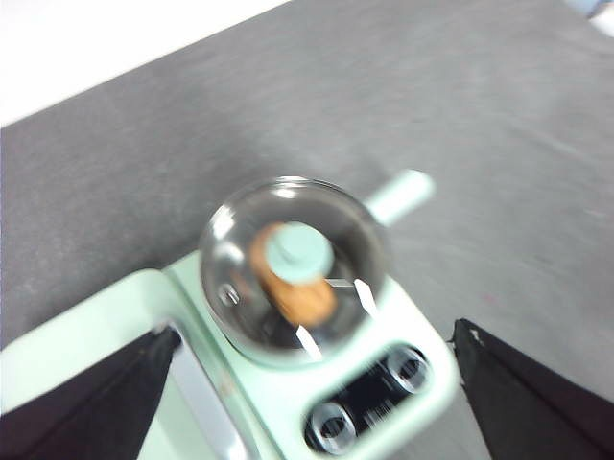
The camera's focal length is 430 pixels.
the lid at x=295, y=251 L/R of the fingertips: left
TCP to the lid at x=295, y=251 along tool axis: 19.1 centimeters
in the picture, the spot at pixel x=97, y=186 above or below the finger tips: above
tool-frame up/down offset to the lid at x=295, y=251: down: 5.6 centimeters
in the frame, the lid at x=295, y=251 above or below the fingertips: above
